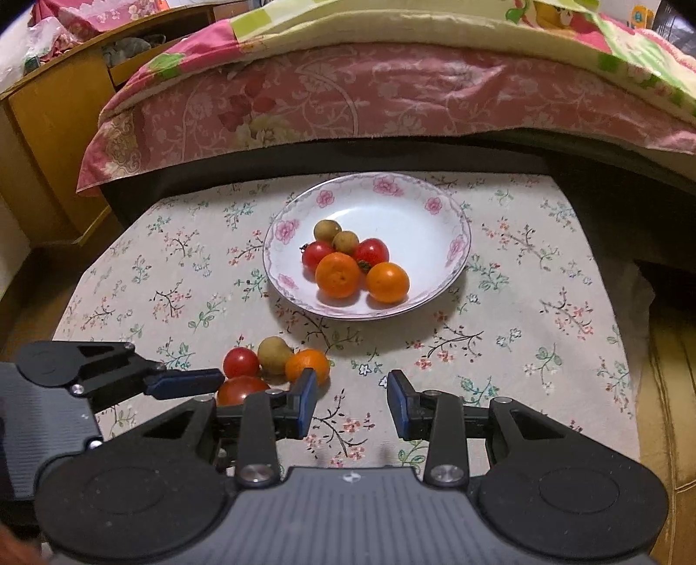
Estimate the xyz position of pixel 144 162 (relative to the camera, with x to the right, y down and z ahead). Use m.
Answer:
(-0.310, -0.208, 0.379)

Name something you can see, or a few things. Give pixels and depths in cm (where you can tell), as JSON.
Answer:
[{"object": "wooden cabinet", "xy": [57, 121]}, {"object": "pink floral cover", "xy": [370, 95], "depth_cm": 29.8}, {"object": "white rose-rimmed plate", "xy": [452, 226], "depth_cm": 27.0}]

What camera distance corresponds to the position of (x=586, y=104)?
0.781ft

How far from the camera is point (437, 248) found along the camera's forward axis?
10.78 inches

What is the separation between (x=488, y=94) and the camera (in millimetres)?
267

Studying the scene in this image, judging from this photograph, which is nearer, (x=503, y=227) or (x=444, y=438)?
(x=444, y=438)

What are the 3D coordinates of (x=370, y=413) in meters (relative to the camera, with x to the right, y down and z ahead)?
(0.013, 0.076, 0.211)

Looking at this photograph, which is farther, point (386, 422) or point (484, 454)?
point (386, 422)

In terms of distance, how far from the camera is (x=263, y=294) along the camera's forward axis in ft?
0.937

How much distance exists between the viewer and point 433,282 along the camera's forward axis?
246mm

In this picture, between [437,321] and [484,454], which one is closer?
[484,454]

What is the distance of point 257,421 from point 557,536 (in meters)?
0.075

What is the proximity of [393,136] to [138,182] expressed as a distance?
39.2 centimetres

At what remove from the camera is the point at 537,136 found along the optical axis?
11.52 inches

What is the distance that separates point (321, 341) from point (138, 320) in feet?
0.664

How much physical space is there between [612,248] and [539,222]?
22.8 centimetres

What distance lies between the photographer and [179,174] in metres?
0.395

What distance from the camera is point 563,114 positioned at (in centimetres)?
25.8
